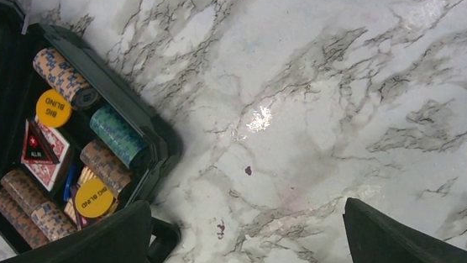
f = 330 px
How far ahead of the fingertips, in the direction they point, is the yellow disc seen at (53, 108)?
Estimated 23.9 centimetres.
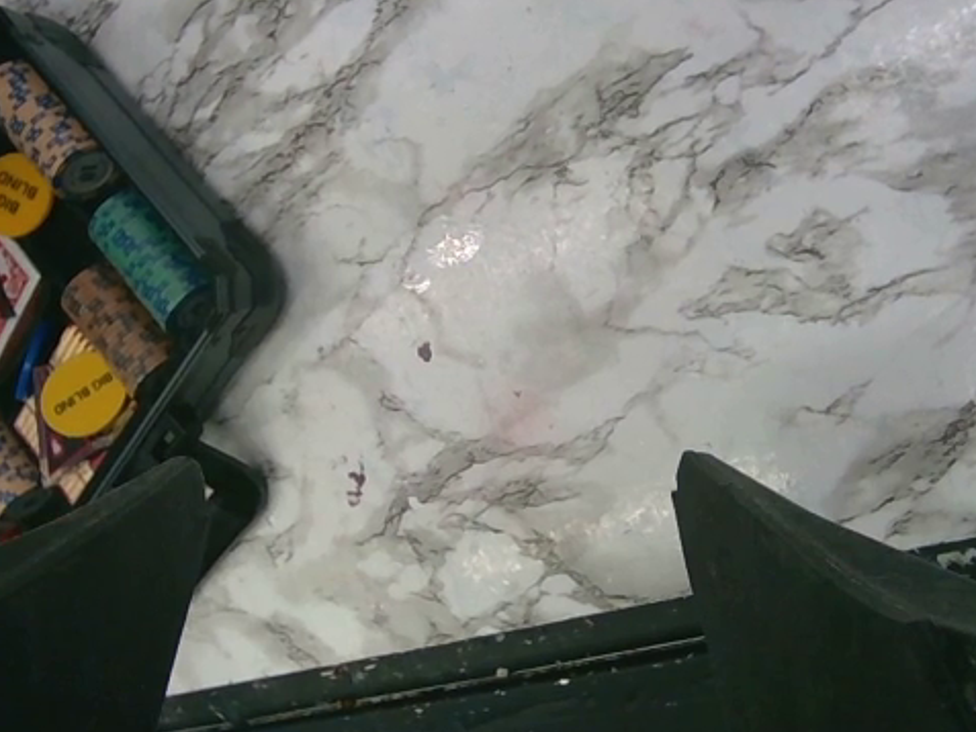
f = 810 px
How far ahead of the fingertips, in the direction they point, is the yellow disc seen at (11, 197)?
Estimated 29.0 centimetres.
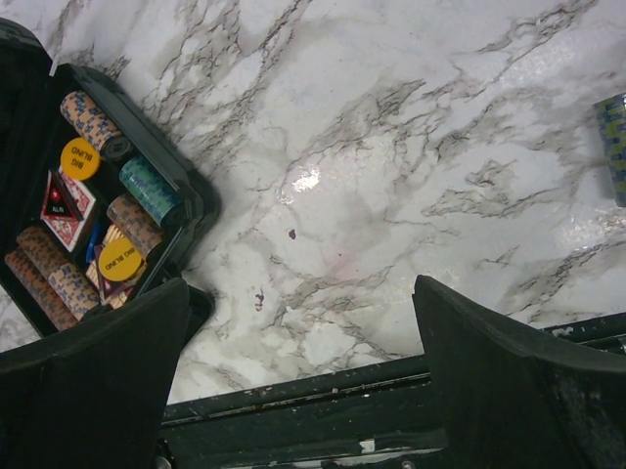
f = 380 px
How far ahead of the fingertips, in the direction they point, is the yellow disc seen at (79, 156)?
Estimated 26.6 centimetres.
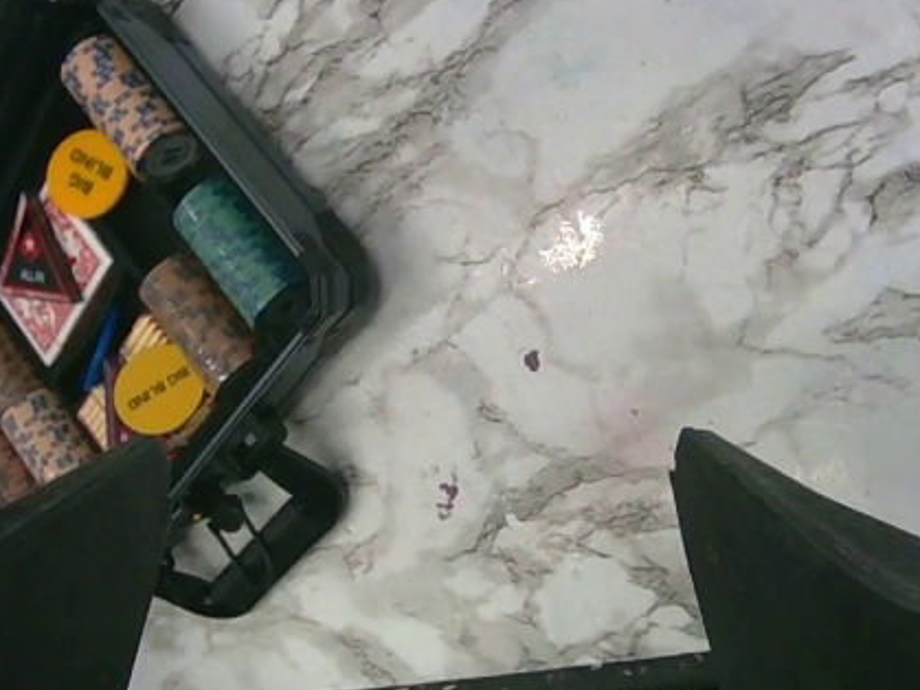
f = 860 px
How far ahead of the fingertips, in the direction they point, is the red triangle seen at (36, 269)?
Estimated 26.5 centimetres.
